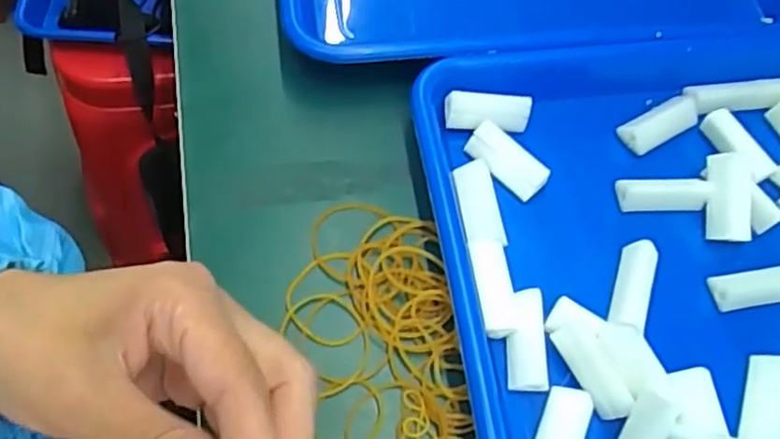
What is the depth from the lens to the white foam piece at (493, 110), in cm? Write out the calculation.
Edges: (444, 108), (530, 116)
Real size across the view ≈ 4.7 cm
Apparent size = √((530 − 444)² + (116 − 108)²) = 86 px
Focal length ≈ 650 px
Depth = focal length × real size / apparent size = 650 × 4.7 / 86 = 35.5 cm
